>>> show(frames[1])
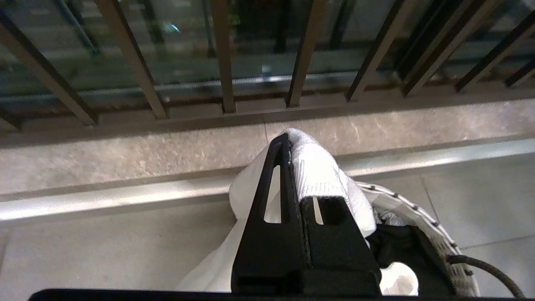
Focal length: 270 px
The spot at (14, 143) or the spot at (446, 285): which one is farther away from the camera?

spot at (14, 143)

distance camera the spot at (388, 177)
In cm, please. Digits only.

83.8

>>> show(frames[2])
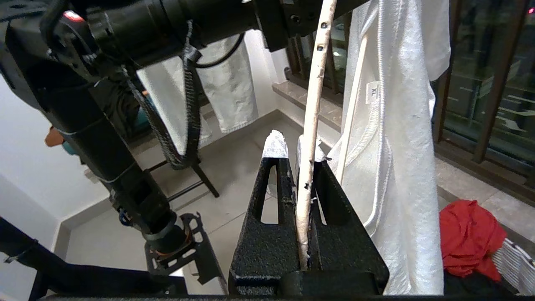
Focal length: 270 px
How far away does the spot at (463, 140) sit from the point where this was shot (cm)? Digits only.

81.9

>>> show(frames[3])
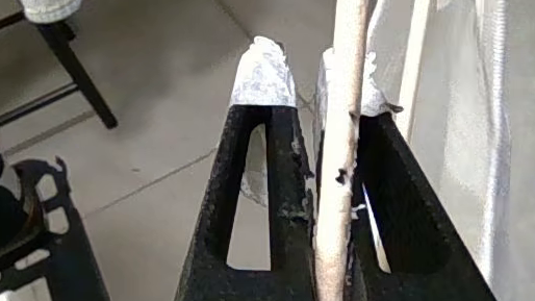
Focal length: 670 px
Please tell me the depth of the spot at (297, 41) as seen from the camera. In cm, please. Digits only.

150.4

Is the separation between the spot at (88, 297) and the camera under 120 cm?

Yes.

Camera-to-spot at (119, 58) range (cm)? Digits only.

159.1

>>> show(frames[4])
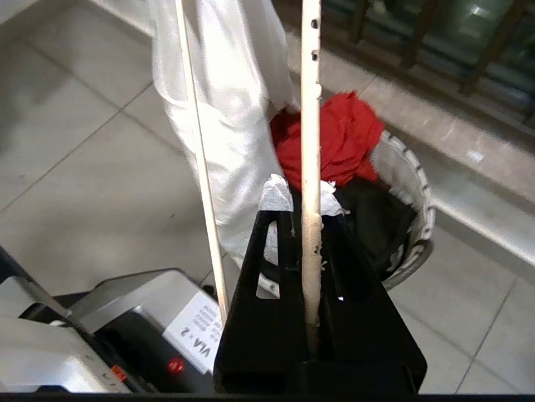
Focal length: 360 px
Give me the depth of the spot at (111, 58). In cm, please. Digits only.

131.5

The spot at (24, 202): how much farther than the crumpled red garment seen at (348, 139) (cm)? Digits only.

41.2

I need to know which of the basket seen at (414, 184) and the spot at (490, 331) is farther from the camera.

spot at (490, 331)

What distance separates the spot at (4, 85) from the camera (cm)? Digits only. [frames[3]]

159.3

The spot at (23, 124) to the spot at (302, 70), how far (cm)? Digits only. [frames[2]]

141.6

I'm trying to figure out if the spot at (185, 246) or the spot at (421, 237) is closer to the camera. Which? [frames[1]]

spot at (421, 237)

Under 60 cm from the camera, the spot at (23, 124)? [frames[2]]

No.

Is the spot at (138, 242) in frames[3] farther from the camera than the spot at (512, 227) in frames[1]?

Yes.

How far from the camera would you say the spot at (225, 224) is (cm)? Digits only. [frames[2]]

129.2

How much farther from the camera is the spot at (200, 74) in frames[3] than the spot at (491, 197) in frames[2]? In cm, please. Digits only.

77.3

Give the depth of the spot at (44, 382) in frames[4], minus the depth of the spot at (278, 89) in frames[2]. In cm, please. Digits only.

-136.1

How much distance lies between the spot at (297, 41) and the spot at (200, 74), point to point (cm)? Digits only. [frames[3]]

22.9

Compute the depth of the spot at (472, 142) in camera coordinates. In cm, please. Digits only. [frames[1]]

63.5

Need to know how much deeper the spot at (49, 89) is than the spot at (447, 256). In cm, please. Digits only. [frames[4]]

38.8

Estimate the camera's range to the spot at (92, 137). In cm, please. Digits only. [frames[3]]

142.5

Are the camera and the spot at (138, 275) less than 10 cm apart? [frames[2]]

No.

